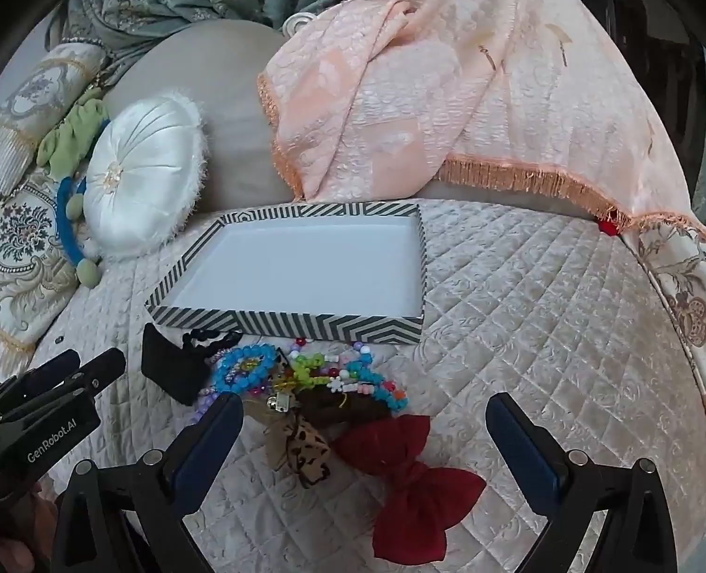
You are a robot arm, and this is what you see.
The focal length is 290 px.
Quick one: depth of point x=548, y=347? 23.7 centimeters
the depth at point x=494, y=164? 40.9 centimeters
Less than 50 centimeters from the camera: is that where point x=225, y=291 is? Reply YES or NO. YES
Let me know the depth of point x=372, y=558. 12.5 centimeters
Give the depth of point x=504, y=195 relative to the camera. 45.5 centimeters
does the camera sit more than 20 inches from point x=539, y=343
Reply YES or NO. NO
